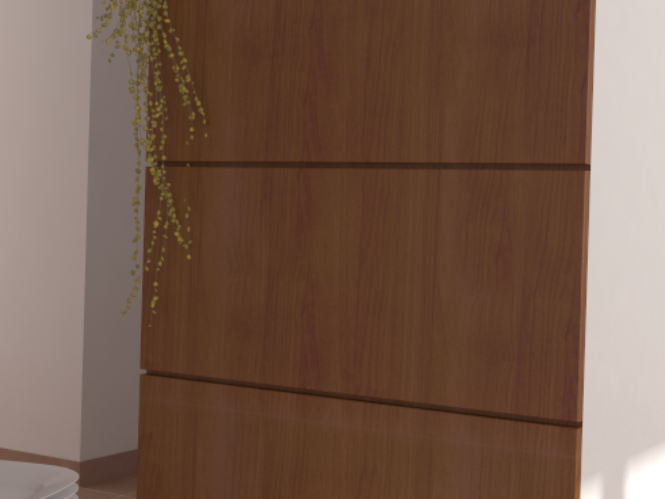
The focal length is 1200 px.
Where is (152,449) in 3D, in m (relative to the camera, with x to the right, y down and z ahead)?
(-0.34, 0.38, 2.33)

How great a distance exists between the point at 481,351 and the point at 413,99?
1.42 ft

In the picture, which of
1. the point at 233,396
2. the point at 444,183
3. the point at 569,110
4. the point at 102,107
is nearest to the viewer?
the point at 569,110

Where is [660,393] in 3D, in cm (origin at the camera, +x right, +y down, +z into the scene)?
(60, 27, 219)

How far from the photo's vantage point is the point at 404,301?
6.61 ft

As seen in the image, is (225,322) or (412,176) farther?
(225,322)

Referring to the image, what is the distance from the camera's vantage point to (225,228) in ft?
7.29

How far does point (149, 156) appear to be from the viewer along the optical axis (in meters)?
2.23

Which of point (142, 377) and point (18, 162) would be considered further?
point (18, 162)

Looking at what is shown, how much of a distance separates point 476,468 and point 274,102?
0.74 m

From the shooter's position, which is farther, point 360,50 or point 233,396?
point 233,396

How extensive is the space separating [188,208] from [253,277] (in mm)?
194

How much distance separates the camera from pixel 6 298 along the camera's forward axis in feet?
16.5

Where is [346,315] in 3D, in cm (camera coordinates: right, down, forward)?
(2, 11, 208)

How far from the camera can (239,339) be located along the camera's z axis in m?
2.21

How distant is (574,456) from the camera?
185 centimetres

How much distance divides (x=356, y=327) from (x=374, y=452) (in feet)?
0.70

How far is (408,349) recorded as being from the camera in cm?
201

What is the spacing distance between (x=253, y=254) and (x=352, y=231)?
0.22 meters

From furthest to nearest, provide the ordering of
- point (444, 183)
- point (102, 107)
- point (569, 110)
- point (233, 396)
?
point (102, 107) → point (233, 396) → point (444, 183) → point (569, 110)

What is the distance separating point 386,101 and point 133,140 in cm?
310

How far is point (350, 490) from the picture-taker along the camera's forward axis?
2080mm

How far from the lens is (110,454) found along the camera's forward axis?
16.3 ft
